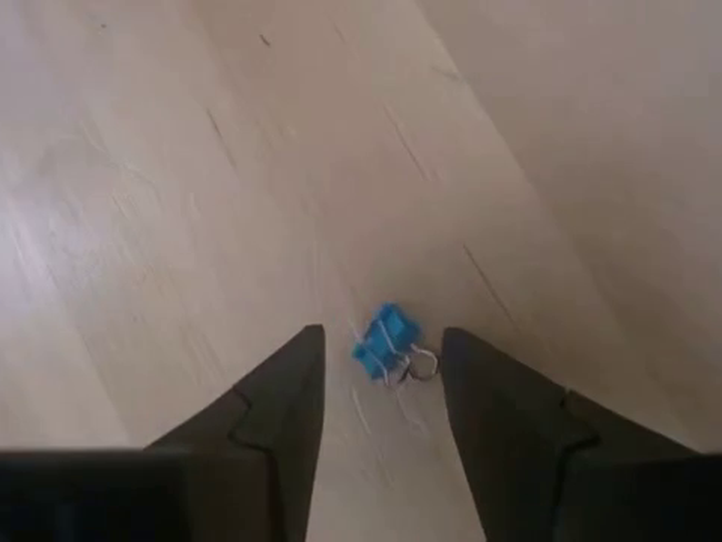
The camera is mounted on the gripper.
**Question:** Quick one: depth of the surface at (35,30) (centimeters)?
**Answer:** Estimated at 14.9 centimeters.

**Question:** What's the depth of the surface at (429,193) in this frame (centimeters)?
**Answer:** Close to 10.7 centimeters.

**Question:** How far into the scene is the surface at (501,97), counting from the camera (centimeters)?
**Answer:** 9.9 centimeters from the camera.

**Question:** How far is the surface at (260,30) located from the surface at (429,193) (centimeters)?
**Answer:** Just about 5.8 centimeters.

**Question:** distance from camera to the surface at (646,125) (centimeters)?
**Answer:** 9.0 centimeters.

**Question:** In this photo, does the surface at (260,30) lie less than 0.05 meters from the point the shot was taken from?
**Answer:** No.

